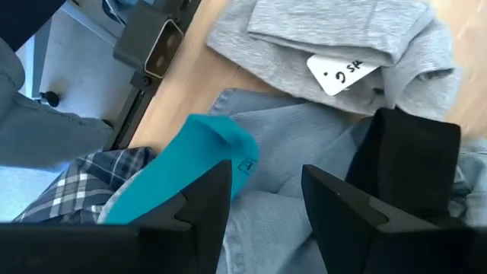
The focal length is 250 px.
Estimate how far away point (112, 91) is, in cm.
86.0
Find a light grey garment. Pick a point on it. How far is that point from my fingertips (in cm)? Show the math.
Where the fingertips would meet: at (266, 180), depth ≈ 10.9 cm
Light grey garment: at (269, 33), depth ≈ 18.5 cm
Ahead = object depth − fingertip depth = 18.5 − 10.9 = 7.6 cm
Right of the fingertips ≈ 1.0 cm
Down from the fingertips ≈ -9.7 cm
Straight-line distance = √(ahead² + right² + down²) = √(7.6² + 1.0² + (-9.7)²) = 12.4 cm
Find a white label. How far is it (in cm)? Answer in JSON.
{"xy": [337, 72], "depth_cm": 18.5}
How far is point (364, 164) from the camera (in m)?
0.14
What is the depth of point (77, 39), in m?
0.84
